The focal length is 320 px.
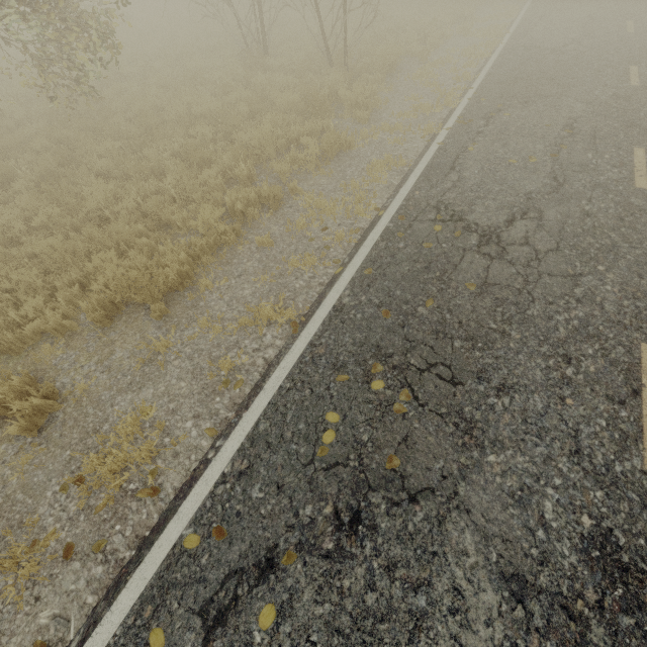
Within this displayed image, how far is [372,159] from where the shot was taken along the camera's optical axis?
723 centimetres

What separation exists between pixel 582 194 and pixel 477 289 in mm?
3037

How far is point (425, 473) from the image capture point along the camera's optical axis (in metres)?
3.03

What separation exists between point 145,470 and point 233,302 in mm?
2419

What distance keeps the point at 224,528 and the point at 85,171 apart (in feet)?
27.3

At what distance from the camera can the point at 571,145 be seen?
6.45 m

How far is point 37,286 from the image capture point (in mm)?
5219

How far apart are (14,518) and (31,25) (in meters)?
9.15

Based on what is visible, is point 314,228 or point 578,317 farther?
point 314,228

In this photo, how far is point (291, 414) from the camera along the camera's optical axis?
3.54m

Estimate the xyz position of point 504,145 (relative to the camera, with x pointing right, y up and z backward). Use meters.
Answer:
(3.77, 3.71, -6.72)

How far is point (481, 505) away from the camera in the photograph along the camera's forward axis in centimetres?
282

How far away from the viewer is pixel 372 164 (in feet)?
22.8

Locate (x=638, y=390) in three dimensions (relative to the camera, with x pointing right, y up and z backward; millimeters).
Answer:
(3238, -691, -3326)

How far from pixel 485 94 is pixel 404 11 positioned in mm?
10735

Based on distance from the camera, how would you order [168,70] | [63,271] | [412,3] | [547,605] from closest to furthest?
[547,605] < [63,271] < [168,70] < [412,3]

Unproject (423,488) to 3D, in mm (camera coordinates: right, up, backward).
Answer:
(908, -1507, -2949)

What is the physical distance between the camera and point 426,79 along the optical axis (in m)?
10.0

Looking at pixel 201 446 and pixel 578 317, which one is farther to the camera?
pixel 578 317

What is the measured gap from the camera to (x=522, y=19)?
12.8 meters

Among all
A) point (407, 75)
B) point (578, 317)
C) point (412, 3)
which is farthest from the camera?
point (412, 3)

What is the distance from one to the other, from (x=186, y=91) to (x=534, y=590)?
523 inches

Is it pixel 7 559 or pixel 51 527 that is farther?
pixel 51 527
